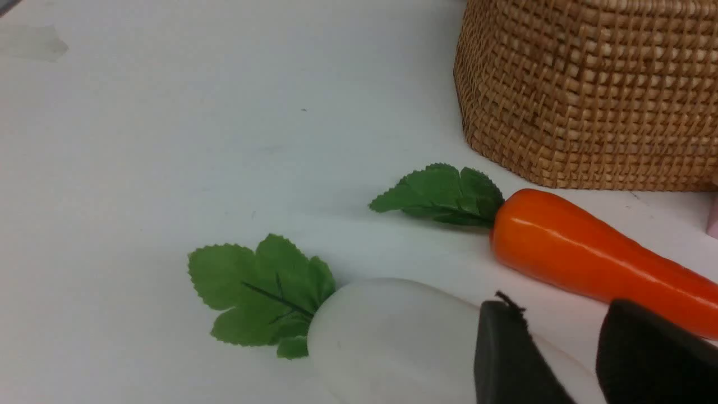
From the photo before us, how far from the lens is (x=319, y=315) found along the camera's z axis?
0.240 metres

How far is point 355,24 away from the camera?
46.8 centimetres

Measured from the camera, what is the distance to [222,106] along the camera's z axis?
0.364m

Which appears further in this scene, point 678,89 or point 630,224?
point 630,224

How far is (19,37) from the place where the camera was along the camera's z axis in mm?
420

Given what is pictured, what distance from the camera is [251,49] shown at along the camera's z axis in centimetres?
42.6

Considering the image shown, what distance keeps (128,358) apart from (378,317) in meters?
0.112

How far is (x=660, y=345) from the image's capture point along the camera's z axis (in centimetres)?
9.6

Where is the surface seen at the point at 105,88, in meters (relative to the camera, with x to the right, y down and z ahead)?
(-0.187, -0.087, 0.372)

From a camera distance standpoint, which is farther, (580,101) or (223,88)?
(223,88)

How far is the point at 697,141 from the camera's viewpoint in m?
0.296

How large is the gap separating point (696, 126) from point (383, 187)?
0.595 feet

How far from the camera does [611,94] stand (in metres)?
0.272

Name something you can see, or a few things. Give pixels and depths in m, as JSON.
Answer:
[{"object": "carrot", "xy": [588, 257], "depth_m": 0.247}, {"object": "white radish", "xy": [387, 331], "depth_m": 0.230}]

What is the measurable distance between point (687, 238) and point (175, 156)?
31.3cm

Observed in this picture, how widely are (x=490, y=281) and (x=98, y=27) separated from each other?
392 millimetres

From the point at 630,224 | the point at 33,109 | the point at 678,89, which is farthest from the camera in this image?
the point at 33,109

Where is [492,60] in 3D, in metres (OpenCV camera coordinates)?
(0.079, -0.089, 0.307)
